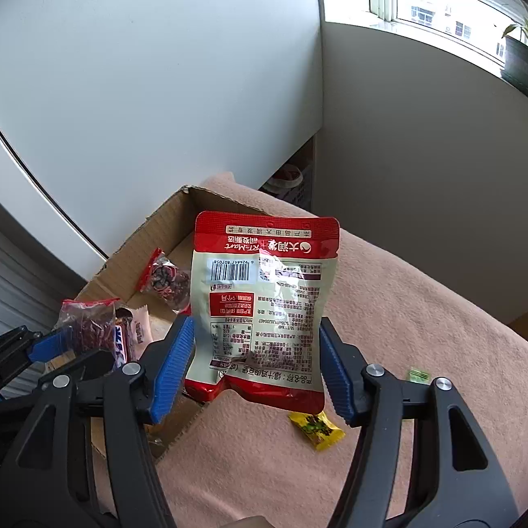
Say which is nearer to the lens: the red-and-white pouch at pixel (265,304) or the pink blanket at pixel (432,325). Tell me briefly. The red-and-white pouch is in front.
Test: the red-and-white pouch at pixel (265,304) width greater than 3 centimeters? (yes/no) Yes.
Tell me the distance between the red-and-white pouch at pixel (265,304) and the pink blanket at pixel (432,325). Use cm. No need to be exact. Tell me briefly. Just about 21 centimeters.
